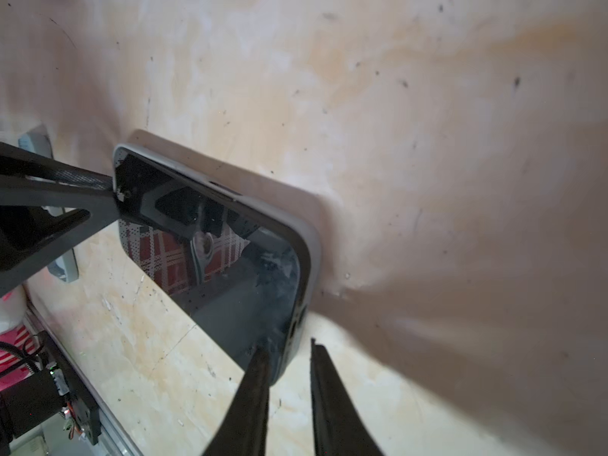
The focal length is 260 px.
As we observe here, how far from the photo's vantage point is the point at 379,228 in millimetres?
91

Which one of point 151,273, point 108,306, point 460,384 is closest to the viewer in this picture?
point 460,384

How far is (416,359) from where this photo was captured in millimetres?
95

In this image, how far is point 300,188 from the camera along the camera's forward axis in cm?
10.3

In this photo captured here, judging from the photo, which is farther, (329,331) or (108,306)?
(108,306)

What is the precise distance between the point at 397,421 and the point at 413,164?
0.304 feet

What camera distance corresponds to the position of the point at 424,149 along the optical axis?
3.10 inches

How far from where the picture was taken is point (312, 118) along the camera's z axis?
94mm

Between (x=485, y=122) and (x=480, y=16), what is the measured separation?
2.5cm

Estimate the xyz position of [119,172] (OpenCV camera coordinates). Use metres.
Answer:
(-0.113, -0.032, 0.148)

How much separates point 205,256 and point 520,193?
0.386ft

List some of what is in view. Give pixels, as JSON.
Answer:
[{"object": "case", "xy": [313, 244]}]

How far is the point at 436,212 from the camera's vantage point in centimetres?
8.1

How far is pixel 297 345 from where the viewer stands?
0.381 ft

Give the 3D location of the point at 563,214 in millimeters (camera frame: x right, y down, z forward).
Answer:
(64, -3, 67)

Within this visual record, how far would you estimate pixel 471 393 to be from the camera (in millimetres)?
88

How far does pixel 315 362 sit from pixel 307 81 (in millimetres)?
91

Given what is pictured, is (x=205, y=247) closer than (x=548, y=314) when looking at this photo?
No
